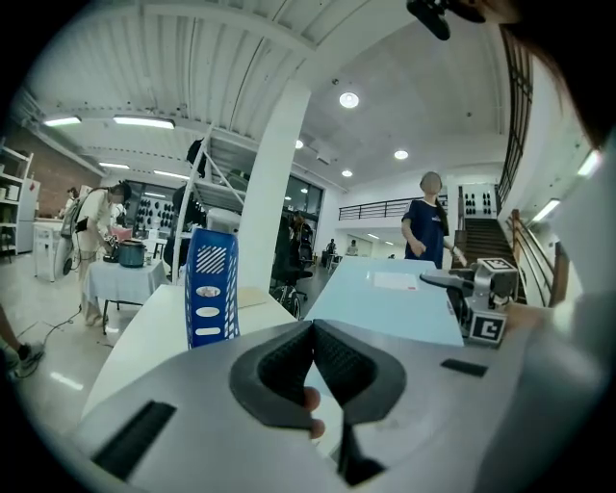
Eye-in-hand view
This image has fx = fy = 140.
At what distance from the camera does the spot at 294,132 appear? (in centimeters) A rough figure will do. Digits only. 103
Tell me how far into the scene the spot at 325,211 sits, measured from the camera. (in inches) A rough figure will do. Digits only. 309
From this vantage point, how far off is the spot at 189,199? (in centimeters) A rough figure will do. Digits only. 102
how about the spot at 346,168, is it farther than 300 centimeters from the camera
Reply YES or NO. YES
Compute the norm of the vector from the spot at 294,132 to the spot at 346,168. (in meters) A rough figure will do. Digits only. 7.00
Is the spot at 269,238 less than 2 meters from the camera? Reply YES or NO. YES
